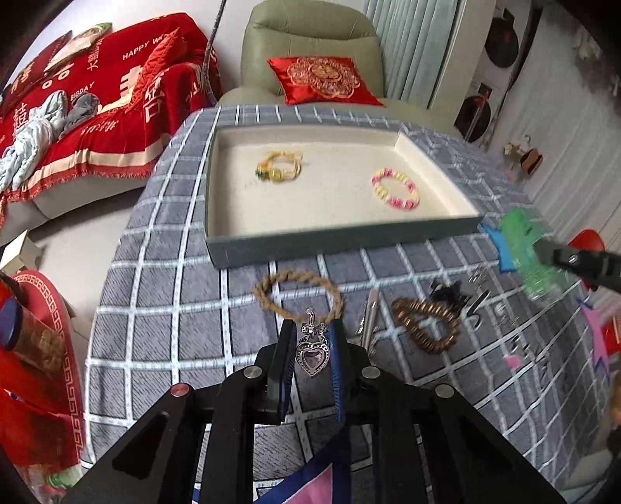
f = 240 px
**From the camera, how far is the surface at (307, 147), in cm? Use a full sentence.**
The camera sees the surface at (307, 147) at a depth of 30.6 centimeters.

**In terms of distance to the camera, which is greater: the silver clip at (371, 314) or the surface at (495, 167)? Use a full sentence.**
Checking the silver clip at (371, 314) against the surface at (495, 167), the farther from the camera turns out to be the surface at (495, 167).

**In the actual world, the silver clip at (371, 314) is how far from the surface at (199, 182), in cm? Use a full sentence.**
The distance separating the silver clip at (371, 314) and the surface at (199, 182) is roughly 22.9 centimeters.

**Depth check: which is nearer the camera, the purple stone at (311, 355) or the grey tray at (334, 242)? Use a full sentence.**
The purple stone at (311, 355) and the grey tray at (334, 242) differ in depth, and the closer of them is the purple stone.

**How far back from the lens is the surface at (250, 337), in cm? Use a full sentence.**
The photo places the surface at (250, 337) at a depth of 15.1 centimeters.

